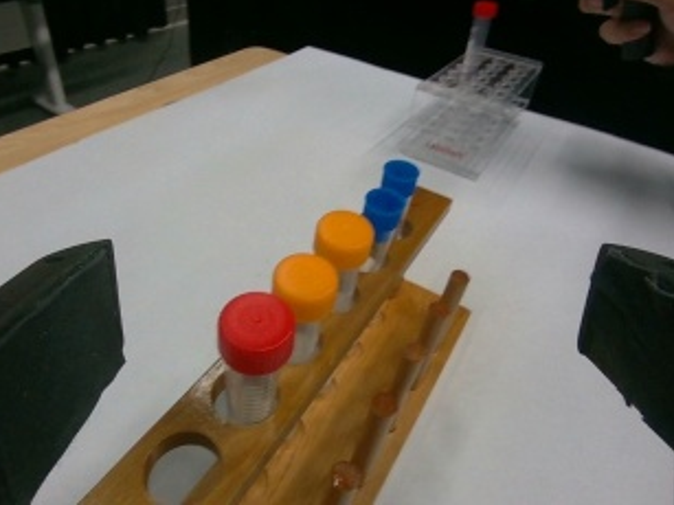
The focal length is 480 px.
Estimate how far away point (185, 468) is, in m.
0.147
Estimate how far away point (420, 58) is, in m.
1.080
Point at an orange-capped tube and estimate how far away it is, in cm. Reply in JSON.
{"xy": [304, 273], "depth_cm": 14.9}
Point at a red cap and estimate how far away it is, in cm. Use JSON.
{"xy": [255, 319], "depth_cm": 12.7}
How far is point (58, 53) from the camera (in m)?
2.159
